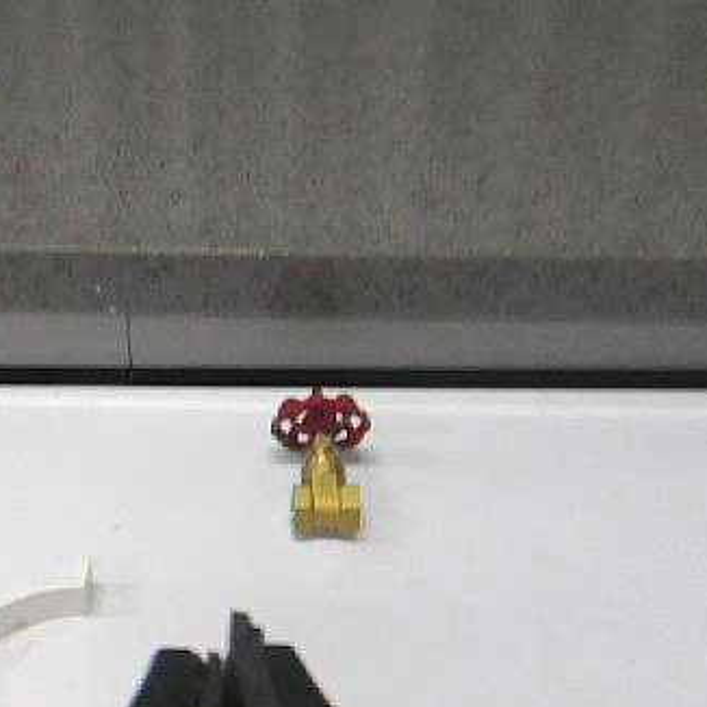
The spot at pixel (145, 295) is 6 cm above the work surface.
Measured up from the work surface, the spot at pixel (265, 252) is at 9 cm.
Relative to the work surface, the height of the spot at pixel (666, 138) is 13 cm.
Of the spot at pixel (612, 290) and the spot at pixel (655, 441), the spot at pixel (655, 441) is lower.
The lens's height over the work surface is 39 cm.
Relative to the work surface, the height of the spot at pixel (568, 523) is 0 cm.
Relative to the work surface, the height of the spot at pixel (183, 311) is 5 cm.
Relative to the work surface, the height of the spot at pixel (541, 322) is 4 cm.
